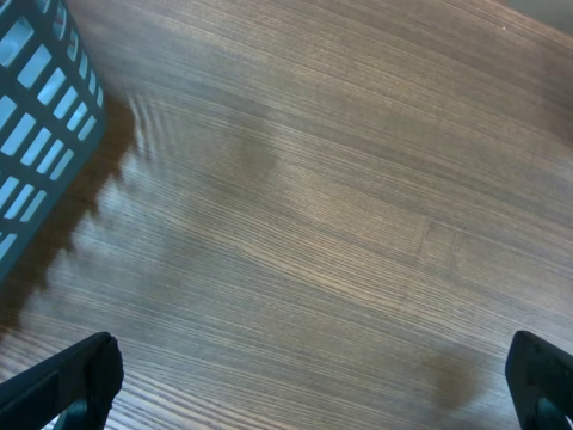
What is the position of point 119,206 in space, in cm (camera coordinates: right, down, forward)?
(-14.6, -0.8, 35.2)

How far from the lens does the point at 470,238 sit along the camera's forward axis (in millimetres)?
375

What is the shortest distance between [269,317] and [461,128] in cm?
27.4

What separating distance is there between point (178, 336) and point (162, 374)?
0.107ft

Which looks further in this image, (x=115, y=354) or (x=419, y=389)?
(x=419, y=389)

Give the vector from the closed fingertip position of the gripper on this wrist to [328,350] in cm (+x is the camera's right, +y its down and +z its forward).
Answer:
(3.2, 8.7, 24.9)

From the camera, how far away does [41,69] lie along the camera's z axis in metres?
0.227

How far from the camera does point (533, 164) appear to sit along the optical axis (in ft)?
1.299

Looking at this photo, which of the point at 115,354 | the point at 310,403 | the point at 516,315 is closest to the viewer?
the point at 115,354

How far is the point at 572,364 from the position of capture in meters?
0.070

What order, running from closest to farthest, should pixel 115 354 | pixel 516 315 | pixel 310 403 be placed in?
1. pixel 115 354
2. pixel 310 403
3. pixel 516 315

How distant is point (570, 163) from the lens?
400 mm

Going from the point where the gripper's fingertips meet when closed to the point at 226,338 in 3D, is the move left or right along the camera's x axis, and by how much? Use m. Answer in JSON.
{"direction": "left", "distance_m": 0.057}

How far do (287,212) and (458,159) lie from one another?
0.188 m

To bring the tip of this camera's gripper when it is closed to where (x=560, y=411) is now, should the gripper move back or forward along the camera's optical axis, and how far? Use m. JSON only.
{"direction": "back", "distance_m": 0.023}

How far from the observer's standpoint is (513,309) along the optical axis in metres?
0.365

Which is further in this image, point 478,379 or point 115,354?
point 478,379

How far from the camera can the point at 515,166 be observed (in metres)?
0.393

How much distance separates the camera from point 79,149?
31.6 centimetres

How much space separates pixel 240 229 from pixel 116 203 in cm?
11.1

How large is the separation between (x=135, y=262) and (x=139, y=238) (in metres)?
0.021

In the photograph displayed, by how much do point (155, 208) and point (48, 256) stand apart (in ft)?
0.310

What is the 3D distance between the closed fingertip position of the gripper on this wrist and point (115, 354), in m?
0.047

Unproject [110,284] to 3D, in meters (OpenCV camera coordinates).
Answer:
(-0.149, 0.059, 0.339)

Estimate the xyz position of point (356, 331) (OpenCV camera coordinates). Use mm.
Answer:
(64, 106, 349)

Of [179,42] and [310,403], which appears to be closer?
[310,403]

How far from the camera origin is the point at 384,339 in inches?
13.79
